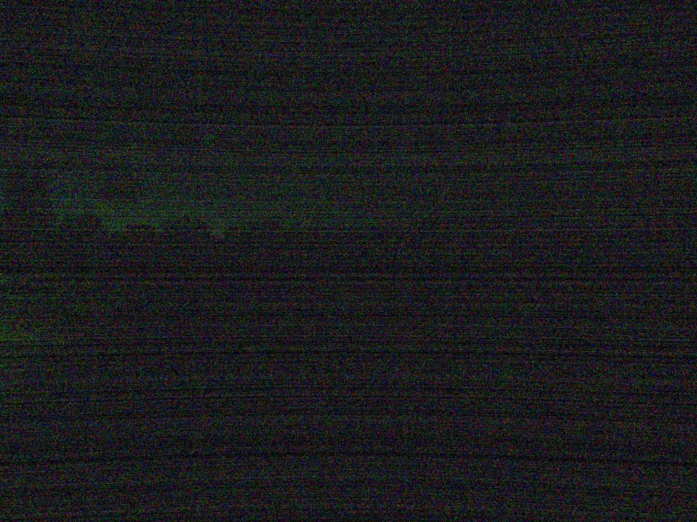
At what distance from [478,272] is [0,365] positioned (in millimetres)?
50551

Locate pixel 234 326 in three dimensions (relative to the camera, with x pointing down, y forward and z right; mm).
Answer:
(1883, 12628, -3418)

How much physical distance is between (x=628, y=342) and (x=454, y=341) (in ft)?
12.2

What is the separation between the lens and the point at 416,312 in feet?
49.2

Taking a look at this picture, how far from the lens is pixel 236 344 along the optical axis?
8411mm

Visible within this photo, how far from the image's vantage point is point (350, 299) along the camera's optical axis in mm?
22164

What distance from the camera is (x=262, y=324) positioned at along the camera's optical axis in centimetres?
1265

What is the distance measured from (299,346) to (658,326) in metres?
9.80

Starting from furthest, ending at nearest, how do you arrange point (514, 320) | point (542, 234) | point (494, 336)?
point (542, 234)
point (514, 320)
point (494, 336)

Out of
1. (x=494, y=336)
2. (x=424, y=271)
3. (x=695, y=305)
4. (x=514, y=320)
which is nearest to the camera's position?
(x=494, y=336)

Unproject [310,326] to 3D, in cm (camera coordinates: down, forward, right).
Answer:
(185, 1257, -113)

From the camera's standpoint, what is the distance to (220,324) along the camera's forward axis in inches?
514

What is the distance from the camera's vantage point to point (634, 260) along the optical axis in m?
43.6

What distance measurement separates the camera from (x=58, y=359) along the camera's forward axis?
24.5 ft

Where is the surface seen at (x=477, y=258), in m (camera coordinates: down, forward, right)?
(-0.25, 55.15, 16.42)

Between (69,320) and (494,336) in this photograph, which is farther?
(69,320)

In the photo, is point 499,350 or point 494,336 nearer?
point 499,350

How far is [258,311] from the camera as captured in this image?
16321 millimetres

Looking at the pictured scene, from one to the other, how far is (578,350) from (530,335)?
2.20 m

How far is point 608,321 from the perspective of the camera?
1299 cm

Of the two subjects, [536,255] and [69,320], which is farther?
[536,255]

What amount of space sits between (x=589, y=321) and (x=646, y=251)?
117 ft

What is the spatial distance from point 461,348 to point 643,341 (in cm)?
490
